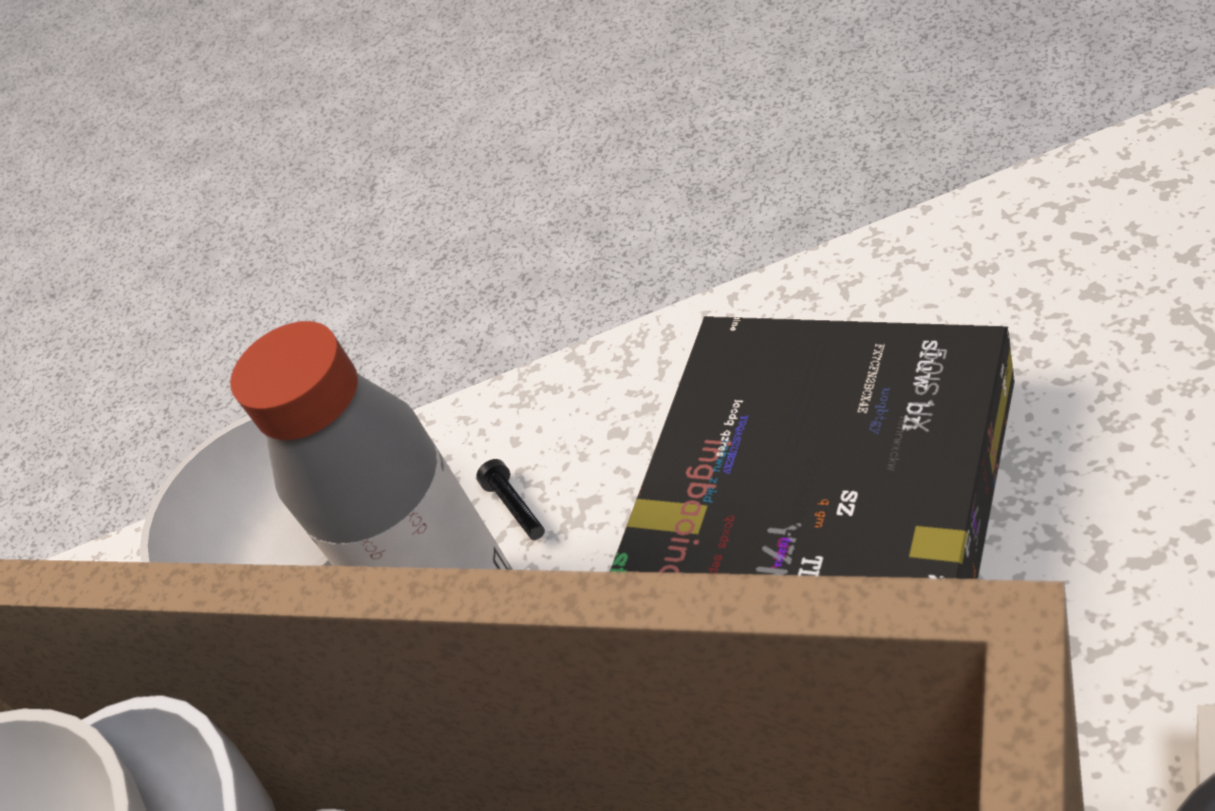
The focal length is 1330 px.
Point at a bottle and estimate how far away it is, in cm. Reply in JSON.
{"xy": [356, 459], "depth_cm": 35.0}
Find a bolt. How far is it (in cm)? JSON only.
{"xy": [499, 483], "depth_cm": 45.4}
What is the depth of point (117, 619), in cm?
31.5
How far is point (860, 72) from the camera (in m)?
1.83
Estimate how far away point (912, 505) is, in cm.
37.4
